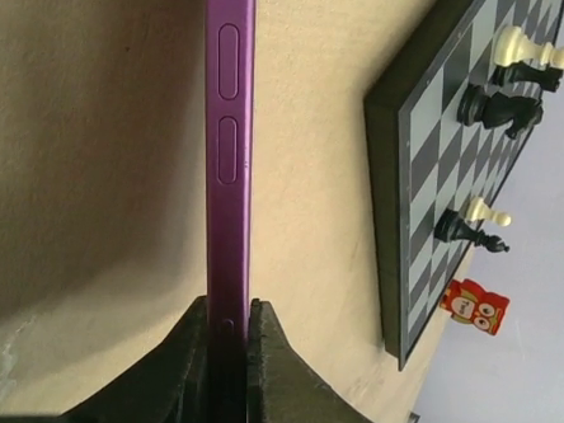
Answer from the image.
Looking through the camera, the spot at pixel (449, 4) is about 27.0cm away.
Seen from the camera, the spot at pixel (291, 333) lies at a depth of 28.4cm.
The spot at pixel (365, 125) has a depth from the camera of 26.0cm.
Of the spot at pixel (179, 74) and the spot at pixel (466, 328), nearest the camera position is the spot at pixel (179, 74).
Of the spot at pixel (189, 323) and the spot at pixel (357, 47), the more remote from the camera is the spot at pixel (357, 47).
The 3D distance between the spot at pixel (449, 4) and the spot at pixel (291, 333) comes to 18.2cm.
